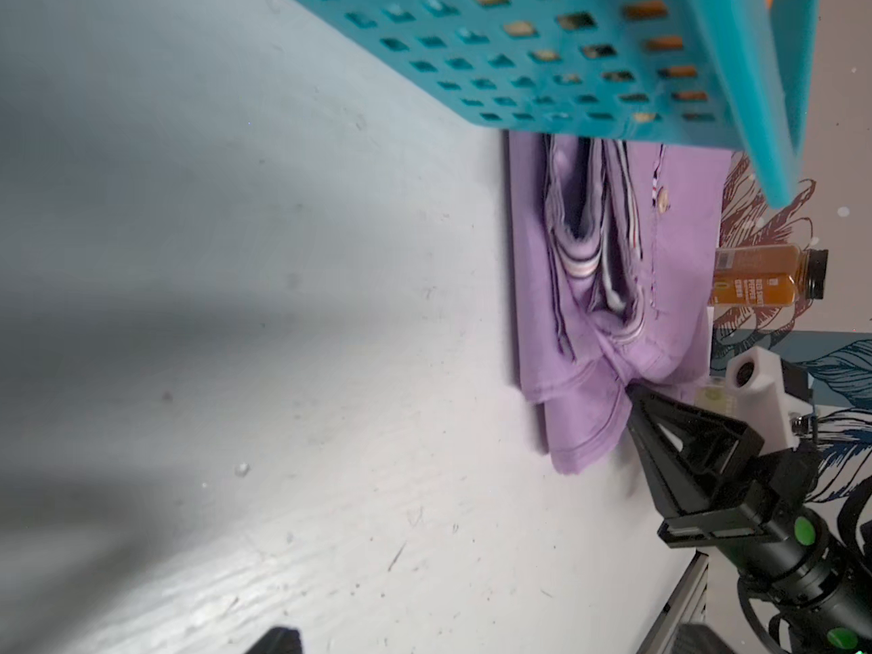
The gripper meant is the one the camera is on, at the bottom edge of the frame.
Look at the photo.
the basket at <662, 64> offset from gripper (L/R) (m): 0.037 right
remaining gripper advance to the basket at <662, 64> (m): 0.054
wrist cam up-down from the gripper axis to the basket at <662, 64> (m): 0.102 up
